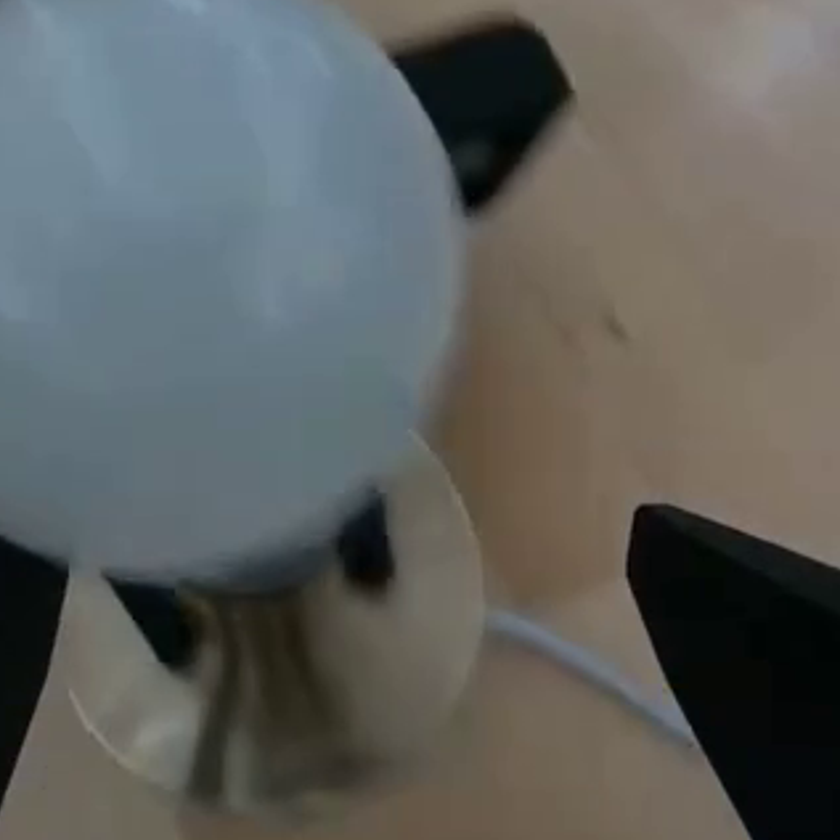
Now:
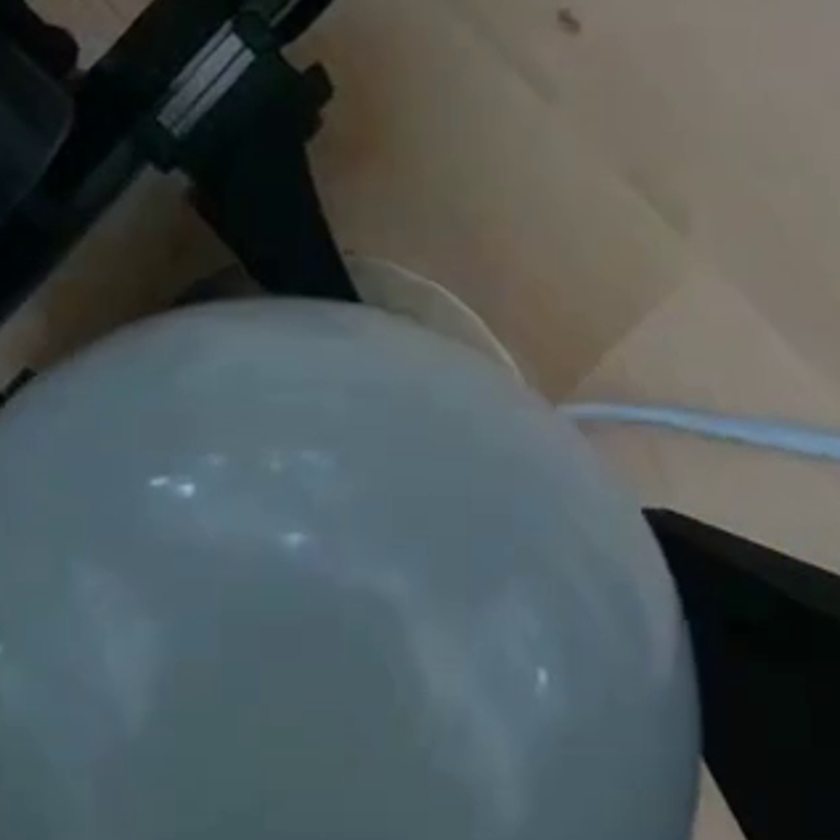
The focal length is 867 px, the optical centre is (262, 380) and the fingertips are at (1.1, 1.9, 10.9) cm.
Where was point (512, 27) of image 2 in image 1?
[566, 315]
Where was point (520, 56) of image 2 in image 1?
[570, 338]
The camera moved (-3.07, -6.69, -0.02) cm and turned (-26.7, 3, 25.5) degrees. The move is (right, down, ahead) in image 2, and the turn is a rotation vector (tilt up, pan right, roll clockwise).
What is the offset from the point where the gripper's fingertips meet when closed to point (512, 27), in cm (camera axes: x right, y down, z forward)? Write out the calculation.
Same point in image 1: (566, 315)
Lens distortion: small
With the camera's turn undone = (566, 315) rotated by (26.7, -3, -25.5) degrees = (404, -271)
Disparity in y = -271 - 27 = -298 px
Pixels from centre = -271 - 380 = -651 px
Depth = (focal length · move down - pixels from centre · move ahead) / disparity = (867 · (-6.69) - (-651) · (-0.02)) / (-298) = (-5800.23 - 13.02) / (-298) = -5813.25 / (-298) = 19.5 cm
Right of the camera = (x - centre x) · depth / focal length = (512 - 262) · 19.5 / 867 = 5.6 cm
Down from the camera = (y - centre y) · depth / focal length = (27 - 380) · 19.5 / 867 = -7.9 cm
From the fingertips = (right, down, depth) - fingertips = (5.6, -7.9, 19.5) - (1.1, 1.9, 10.9) = (4.5, -9.8, 8.6) cm
Would closing now pinch that exact spot? no
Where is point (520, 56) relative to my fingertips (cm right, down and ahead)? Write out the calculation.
Same point in image 1: (570, 338)
Lens distortion: small
With the camera's turn undone = (570, 338) rotated by (26.7, -3, -25.5) degrees = (417, -243)
Disparity in y = -243 - 56 = -299 px
Pixels from centre = -243 - 380 = -623 px
Depth = (focal length · move down - pixels from centre · move ahead) / disparity = (867 · (-6.69) - (-623) · (-0.02)) / (-299) = (-5800.23 - 12.46) / (-299) = -5812.69 / (-299) = 19.4 cm
Right of the camera = (x - centre x) · depth / focal length = (520 - 262) · 19.4 / 867 = 5.8 cm
Down from the camera = (y - centre y) · depth / focal length = (56 - 380) · 19.4 / 867 = -7.2 cm
From the fingertips = (right, down, depth) - fingertips = (5.8, -7.2, 19.4) - (1.1, 1.9, 10.9) = (4.7, -9.1, 8.5) cm
Would closing now pinch that exact spot? no
